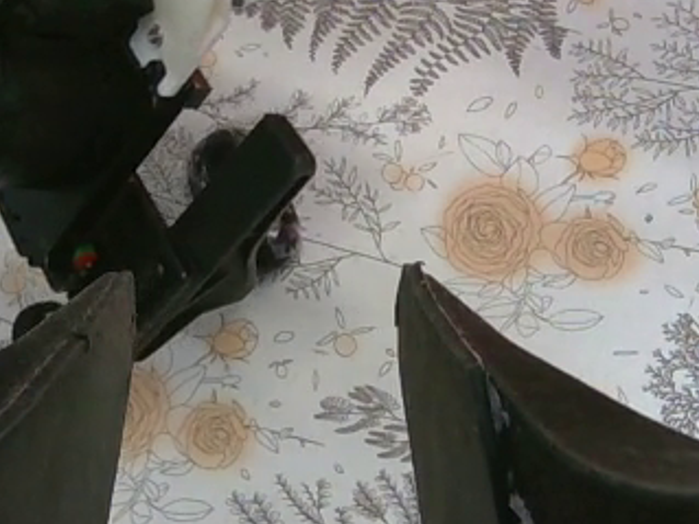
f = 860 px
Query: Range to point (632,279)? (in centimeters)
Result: about 35.8 centimetres
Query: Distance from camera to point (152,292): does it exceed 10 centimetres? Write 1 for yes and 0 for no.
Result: 1
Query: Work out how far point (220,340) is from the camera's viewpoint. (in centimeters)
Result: about 36.4 centimetres
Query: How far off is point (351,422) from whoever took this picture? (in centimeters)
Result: about 35.3 centimetres
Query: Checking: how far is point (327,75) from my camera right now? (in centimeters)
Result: about 39.1 centimetres
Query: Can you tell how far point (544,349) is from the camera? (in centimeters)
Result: about 35.4 centimetres
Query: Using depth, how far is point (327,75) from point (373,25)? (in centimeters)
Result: about 3.3 centimetres
